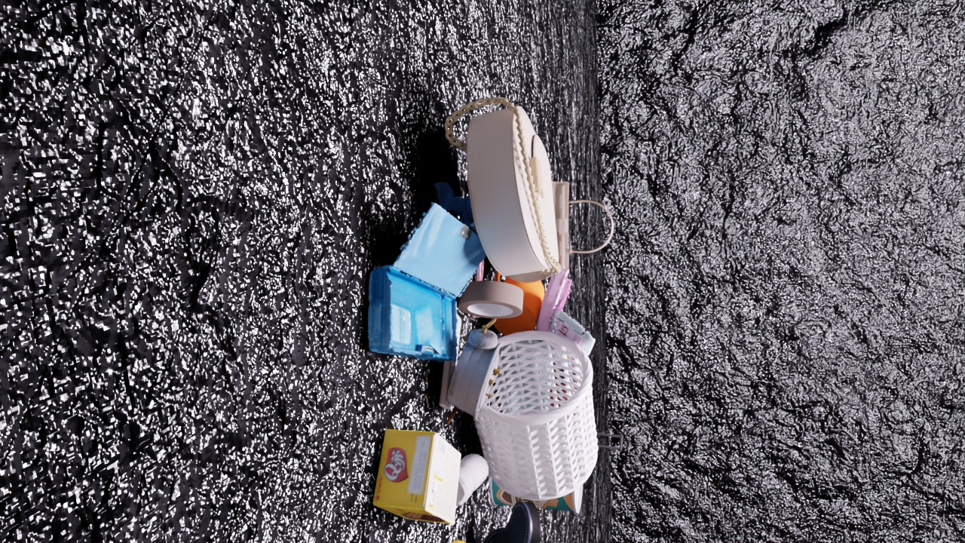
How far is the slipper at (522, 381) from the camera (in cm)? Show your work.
Edge pixels: (522, 340), (522, 412)
Physical size parallel to the image plane ≈ 12.9 cm
Apparent size = 412 − 340 = 72 px
Focal length ≈ 690 px
Distance = focal length × physical size ÷ apparent size = 690 × 12.9 ÷ 72 = 123.6 cm
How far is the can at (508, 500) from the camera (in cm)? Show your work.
Edge pixels: (489, 493), (582, 499)
Physical size parallel to the image plane ≈ 16.2 cm
Apparent size = √((582 − 489)² + (499 − 493)²) = 93 px
Distance = focal length × physical size ÷ apparent size = 690 × 16.2 ÷ 93 = 120.2 cm
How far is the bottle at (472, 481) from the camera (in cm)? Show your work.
Edge pixels: (468, 454), (463, 504)
Physical size parallel to the image plane ≈ 7.0 cm
Apparent size = √((468 − 463)² + (504 − 454)²) = 50 px
Distance = focal length × physical size ÷ apparent size = 690 × 7.0 ÷ 50 = 96.6 cm
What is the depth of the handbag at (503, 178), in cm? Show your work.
Edge pixels: (481, 98), (540, 279)
Physical size parallel to the image plane ≈ 25.1 cm
Apparent size = √((540 − 481)² + (279 − 98)²) = 190 px
Distance = focal length × physical size ÷ apparent size = 690 × 25.1 ÷ 190 = 91.2 cm
